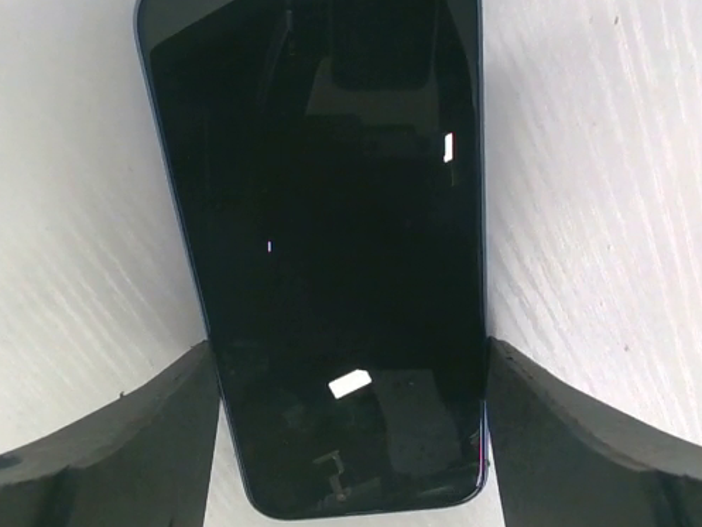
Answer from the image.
- the blue-edged phone located at (322, 222) ↔ the surface at (620, 37) distance (cm): 7.6
- Distance (the surface at (23, 351), the surface at (189, 143)) (cm): 8.0
- the blue-edged phone located at (322, 222) z-depth (cm): 13.1
- the surface at (682, 150) ↔ the surface at (326, 58) distance (cm): 8.4
- the surface at (562, 173) range from camera (cm): 12.9
- the surface at (682, 150) distance to camera (cm): 12.6
- the surface at (345, 440) or the surface at (326, 58) in front: surface at (326, 58)
- distance from camera to the surface at (620, 37) (cm): 11.7
